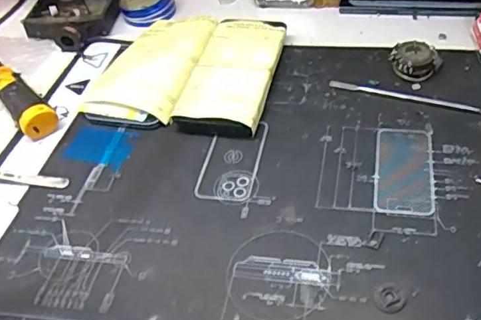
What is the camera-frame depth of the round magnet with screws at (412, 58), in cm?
51.3
